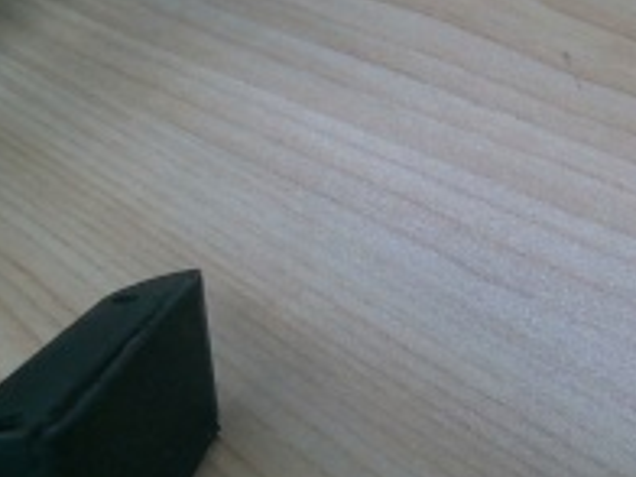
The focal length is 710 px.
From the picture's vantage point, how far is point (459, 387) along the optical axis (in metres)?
0.108

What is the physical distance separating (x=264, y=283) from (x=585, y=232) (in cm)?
5.6

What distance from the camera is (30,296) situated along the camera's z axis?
0.130 meters

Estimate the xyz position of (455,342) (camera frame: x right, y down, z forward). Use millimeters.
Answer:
(22, 17, 112)

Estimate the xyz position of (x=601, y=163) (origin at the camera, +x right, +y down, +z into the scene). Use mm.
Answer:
(52, -14, 123)

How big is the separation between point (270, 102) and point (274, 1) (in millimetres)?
27

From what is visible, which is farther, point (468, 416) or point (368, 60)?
point (368, 60)

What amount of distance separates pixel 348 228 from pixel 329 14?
52 mm

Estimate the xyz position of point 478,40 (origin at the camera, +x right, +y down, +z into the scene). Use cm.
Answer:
(3.3, -4.0, 14.1)

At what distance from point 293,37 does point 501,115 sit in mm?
47

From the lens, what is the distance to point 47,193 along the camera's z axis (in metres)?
0.140

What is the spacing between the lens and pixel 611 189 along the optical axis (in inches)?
4.72

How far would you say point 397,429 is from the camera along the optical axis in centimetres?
10.7

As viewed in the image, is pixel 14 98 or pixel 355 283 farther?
pixel 14 98

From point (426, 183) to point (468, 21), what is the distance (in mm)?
41

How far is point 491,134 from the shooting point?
0.426ft

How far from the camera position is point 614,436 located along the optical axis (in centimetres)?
10.0

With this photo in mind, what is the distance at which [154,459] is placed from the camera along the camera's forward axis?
0.078 m

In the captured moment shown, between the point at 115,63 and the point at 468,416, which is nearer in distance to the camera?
the point at 468,416

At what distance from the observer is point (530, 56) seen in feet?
0.450
